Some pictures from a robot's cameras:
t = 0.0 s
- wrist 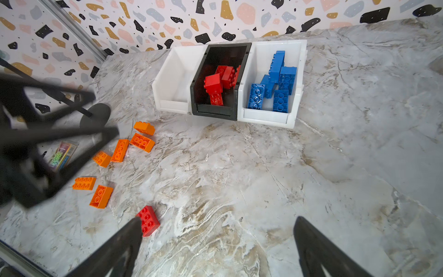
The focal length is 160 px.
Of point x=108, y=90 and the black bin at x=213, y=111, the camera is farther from point x=108, y=90.
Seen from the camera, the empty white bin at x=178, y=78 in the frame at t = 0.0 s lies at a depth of 50.3 centimetres.
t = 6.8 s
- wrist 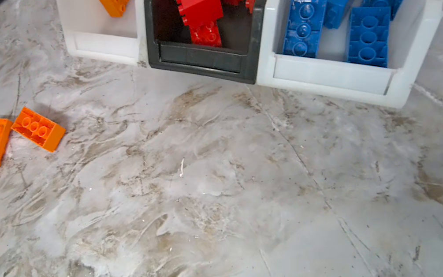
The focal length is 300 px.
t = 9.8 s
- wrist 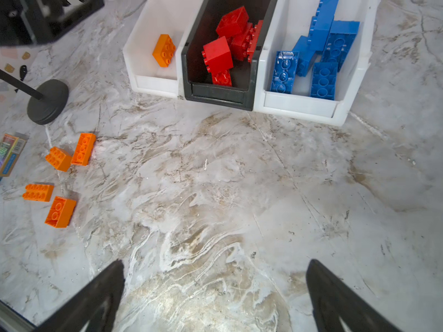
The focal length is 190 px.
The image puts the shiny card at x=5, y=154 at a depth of 41.7 centimetres.
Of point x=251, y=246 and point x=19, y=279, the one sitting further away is point x=19, y=279.
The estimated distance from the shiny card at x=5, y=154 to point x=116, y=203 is 33.8 centimetres.
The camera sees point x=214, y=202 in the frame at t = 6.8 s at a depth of 29.3 centimetres.
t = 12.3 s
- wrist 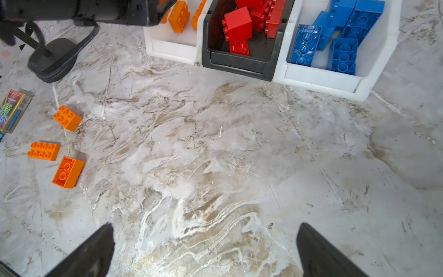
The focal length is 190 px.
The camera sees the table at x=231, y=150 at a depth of 30.1 centimetres.
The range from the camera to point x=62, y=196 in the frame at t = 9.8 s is 36.5 centimetres.
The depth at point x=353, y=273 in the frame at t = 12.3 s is 6.9 centimetres.
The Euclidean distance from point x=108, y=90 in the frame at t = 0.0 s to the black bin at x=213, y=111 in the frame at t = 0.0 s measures 49.1 centimetres.
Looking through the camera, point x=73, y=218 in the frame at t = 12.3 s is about 31.3 centimetres away.
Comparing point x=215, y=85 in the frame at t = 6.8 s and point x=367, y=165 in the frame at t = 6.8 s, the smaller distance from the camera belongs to point x=367, y=165 in the frame at t = 6.8 s.
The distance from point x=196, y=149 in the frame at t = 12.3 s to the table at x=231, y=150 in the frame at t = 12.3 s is 5.8 centimetres.
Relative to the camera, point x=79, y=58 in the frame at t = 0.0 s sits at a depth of 68.4 centimetres.
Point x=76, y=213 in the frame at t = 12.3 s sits 31.5 centimetres from the camera.
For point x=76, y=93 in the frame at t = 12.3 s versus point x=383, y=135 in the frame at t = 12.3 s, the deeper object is point x=76, y=93 in the frame at t = 12.3 s.
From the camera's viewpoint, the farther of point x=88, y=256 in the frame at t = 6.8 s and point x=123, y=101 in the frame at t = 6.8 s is point x=123, y=101 in the frame at t = 6.8 s.
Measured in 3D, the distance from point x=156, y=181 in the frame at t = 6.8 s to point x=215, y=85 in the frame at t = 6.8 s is 11.9 centimetres.
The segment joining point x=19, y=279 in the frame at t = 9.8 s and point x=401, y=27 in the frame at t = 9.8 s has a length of 76.8 centimetres.
